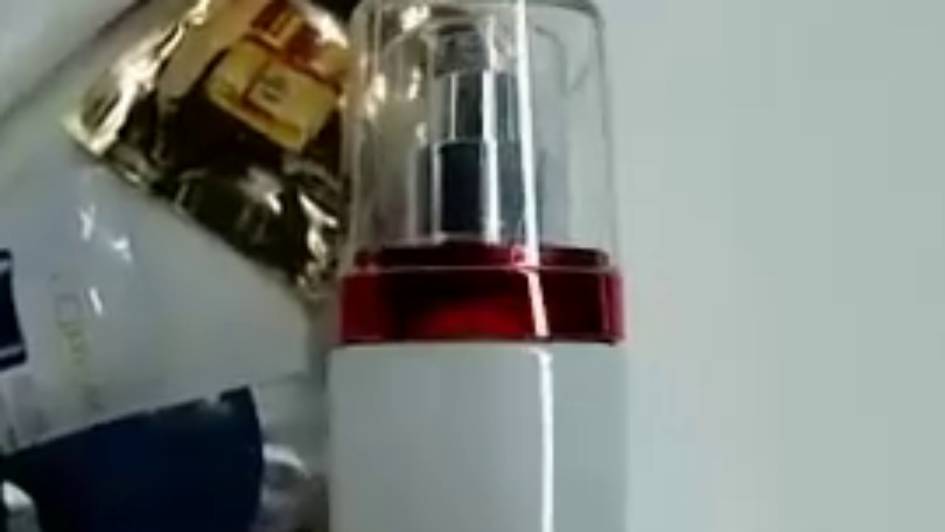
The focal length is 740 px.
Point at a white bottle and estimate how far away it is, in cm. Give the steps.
Position in the image: (477, 362)
Opposite edges: (334, 516), (624, 512)
Size in the image = sqrt((624 - 334)^2 + (516 - 512)^2) = 290 px
Physical size: about 3.6 cm
Distance = focal length * physical size / size in the image = 740 * 3.6 / 290 = 9.2 cm
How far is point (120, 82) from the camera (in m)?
0.123
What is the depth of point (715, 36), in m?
0.132
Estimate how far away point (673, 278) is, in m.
0.129
